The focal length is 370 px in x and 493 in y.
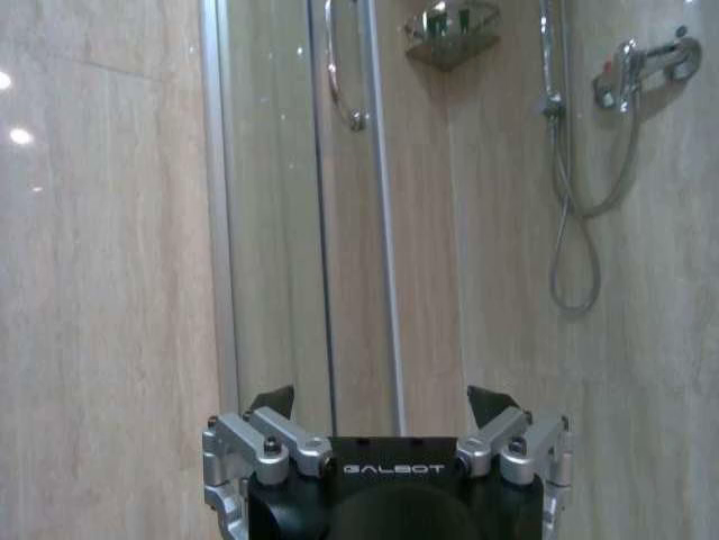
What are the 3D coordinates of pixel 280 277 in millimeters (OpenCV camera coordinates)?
(-163, 0, 720)

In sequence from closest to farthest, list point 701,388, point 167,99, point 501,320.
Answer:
1. point 167,99
2. point 701,388
3. point 501,320

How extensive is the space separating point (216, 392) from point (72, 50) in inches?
21.45

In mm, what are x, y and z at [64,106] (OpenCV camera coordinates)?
(-525, -225, 636)

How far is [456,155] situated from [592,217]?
491 millimetres

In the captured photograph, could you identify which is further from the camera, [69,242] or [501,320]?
[501,320]

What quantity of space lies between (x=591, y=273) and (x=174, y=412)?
107.0 cm

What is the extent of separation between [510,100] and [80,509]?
133.6 cm

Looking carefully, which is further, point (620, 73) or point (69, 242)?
point (620, 73)

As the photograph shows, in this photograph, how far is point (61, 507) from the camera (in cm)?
61.6

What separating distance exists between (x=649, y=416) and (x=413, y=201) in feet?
2.56

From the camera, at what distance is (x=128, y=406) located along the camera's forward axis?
0.68m

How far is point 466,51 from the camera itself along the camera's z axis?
49.76 inches

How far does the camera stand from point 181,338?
2.423ft

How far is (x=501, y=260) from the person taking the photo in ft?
3.99

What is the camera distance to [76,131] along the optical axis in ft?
2.12

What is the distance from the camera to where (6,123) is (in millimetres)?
591

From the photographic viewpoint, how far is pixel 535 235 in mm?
1130

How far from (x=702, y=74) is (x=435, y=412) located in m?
0.95

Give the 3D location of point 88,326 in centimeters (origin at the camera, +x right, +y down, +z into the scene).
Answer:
(-49.1, 6.6, 64.6)

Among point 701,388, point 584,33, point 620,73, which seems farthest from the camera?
point 584,33

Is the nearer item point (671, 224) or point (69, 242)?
point (69, 242)

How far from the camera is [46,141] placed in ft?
2.03
